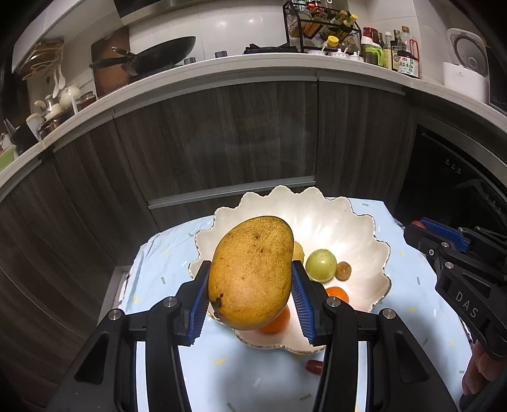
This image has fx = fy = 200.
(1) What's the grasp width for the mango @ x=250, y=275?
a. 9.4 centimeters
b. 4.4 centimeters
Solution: b
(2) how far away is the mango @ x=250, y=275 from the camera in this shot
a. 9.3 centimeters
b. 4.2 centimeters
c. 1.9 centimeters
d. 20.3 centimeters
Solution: a
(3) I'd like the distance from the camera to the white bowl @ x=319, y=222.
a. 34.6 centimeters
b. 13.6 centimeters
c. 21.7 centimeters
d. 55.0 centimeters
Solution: a
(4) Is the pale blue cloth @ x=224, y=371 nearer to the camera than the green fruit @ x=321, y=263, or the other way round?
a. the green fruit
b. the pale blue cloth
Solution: b
